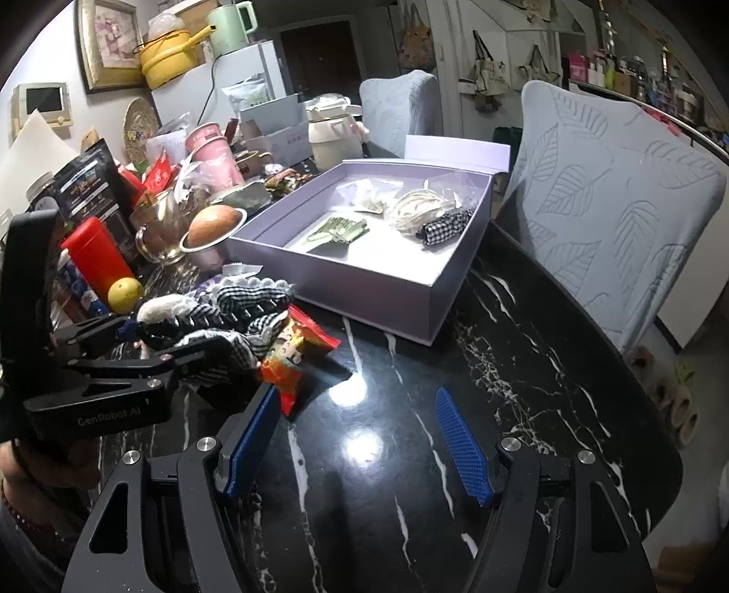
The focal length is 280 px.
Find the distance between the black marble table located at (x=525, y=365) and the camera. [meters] 0.177
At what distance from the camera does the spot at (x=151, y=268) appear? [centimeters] 40.3
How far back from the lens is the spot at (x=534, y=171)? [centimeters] 42.1
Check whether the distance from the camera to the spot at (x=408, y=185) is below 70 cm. Yes.
